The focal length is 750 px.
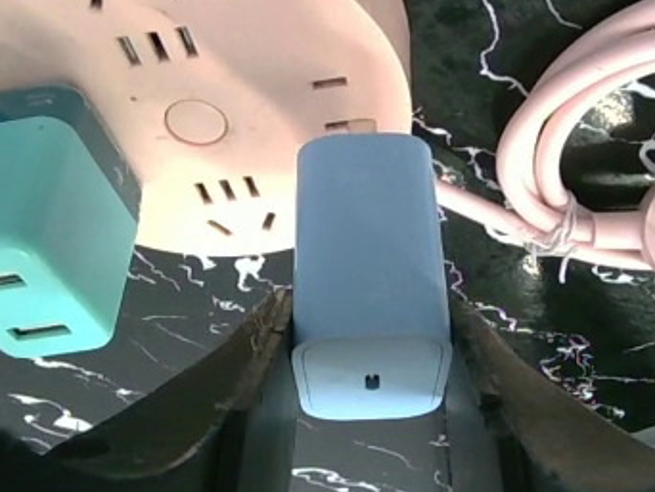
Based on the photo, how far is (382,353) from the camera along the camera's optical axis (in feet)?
0.407

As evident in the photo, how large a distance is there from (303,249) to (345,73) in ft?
0.159

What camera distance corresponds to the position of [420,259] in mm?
127

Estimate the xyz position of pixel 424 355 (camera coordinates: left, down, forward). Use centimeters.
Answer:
(-1.6, 1.8, 12.5)

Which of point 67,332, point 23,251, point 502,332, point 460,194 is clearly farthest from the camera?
point 502,332

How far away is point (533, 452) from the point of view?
0.070 metres

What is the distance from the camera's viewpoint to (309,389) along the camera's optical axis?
13.4 centimetres

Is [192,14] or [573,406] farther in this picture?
[192,14]

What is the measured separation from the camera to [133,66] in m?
0.160

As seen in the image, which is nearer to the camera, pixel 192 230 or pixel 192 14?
pixel 192 14

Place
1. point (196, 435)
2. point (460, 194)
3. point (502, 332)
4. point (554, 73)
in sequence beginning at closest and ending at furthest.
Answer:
point (196, 435), point (554, 73), point (460, 194), point (502, 332)

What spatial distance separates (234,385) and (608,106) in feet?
0.498

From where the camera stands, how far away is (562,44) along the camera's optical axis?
0.187 metres

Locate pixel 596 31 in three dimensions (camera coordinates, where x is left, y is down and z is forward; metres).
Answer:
(-0.066, -0.053, 0.177)

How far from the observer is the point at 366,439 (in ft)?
1.256

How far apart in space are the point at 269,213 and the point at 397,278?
0.079m

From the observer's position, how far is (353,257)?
12.8 centimetres

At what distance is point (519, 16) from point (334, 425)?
0.798 ft

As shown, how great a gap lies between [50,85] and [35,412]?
0.780 ft

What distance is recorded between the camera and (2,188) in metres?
0.144

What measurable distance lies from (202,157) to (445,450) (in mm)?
265

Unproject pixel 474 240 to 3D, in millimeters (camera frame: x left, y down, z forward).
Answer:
(-50, -2, 252)

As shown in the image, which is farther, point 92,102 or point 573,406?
point 92,102
